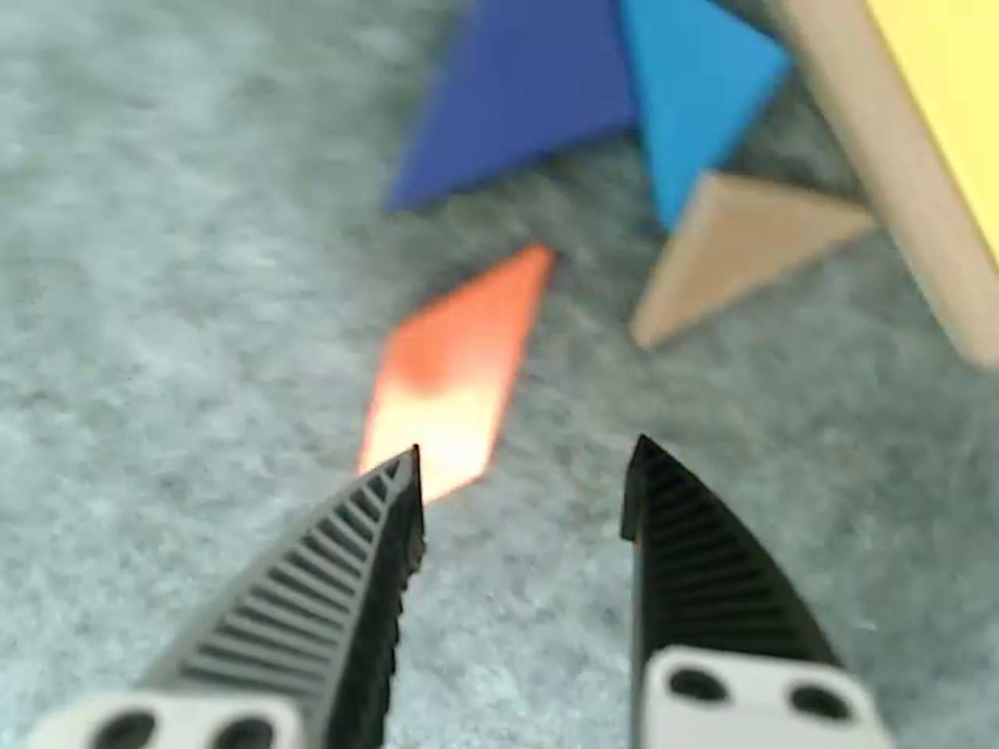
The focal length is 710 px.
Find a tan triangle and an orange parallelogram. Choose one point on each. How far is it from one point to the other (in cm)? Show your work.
Tan triangle: at (734, 252), depth: about 12.2 cm
Orange parallelogram: at (455, 376), depth: about 13.3 cm
Offset in the image plane: about 5.3 cm
Depth offset = 13.3 - 12.2 = 1.1 cm
Straight-line distance = sqrt(offset in the image plane^2 + depth offset^2) = sqrt(5.3^2 + 1.1^2) = 5.4 cm
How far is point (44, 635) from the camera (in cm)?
15.8
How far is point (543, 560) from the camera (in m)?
0.153
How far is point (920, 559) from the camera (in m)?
0.154
